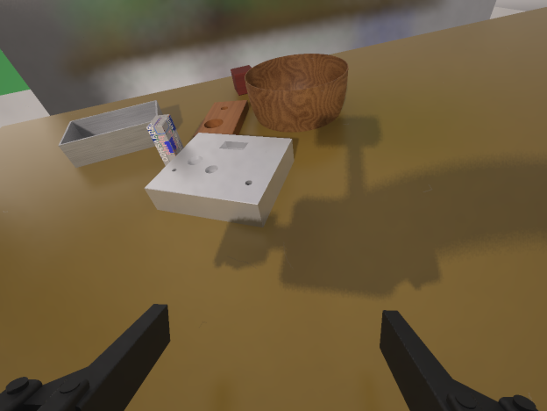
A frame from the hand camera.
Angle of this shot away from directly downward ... 47 degrees
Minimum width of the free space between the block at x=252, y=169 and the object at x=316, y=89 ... 2 inches
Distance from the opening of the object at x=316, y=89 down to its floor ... 2 inches
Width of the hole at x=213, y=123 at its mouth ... 1 inch
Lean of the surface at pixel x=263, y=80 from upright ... 4 degrees
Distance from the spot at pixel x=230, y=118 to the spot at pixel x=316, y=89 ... 5 inches
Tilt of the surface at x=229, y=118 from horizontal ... 0 degrees
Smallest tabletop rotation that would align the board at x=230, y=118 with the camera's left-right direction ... 83 degrees
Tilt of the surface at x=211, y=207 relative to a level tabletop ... 90 degrees
